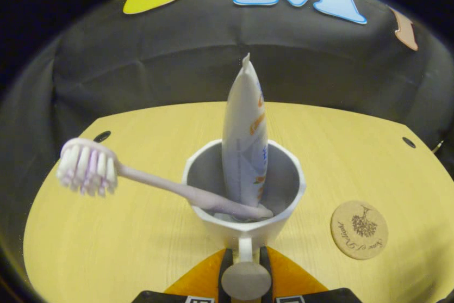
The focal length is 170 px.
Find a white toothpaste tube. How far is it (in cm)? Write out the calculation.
Position in the image: (244, 136)
Edge pixels: (223, 130), (267, 130)
Span in the image = 267 - 223 = 44 px
Actual span ≈ 2.6 cm
Depth = focal length * actual span / span in the image = 170 * 2.6 / 44 = 10.0 cm
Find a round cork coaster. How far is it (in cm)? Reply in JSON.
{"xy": [358, 222], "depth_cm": 18.7}
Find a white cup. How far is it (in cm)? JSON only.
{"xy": [244, 237], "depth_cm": 10.5}
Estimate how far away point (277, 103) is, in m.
0.460
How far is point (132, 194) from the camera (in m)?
0.220
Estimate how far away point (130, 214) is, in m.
0.195
